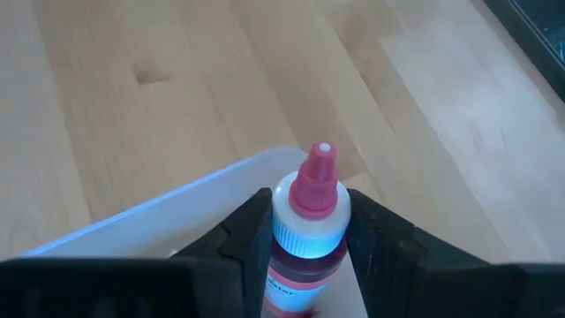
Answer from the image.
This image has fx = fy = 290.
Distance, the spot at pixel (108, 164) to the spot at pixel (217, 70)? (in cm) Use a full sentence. In the real scene, the spot at pixel (108, 164) and the spot at pixel (217, 70) are separated by 10.3cm, point to point.
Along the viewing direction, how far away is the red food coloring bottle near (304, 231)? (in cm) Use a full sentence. From the viewpoint of this photo, the red food coloring bottle near (304, 231) is 9.3cm away.
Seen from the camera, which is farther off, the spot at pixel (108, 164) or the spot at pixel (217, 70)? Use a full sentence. Between the spot at pixel (217, 70) and the spot at pixel (108, 164), the one that lies farther from the camera is the spot at pixel (217, 70).
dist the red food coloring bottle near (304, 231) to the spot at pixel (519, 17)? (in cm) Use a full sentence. The direct distance between the red food coloring bottle near (304, 231) and the spot at pixel (519, 17) works out to 49.0cm.
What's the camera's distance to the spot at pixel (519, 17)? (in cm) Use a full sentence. From the lens, the spot at pixel (519, 17) is about 39.2cm away.
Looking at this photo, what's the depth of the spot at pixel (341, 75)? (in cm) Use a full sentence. In this image, the depth of the spot at pixel (341, 75) is roughly 25.8cm.
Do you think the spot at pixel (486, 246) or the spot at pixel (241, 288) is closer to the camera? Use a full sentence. Comparing the spot at pixel (486, 246) with the spot at pixel (241, 288), the nearer to the camera is the spot at pixel (241, 288).
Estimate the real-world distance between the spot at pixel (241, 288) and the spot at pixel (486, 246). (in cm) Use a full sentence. As the crow flies, the spot at pixel (241, 288) to the spot at pixel (486, 246) is 24.9cm.
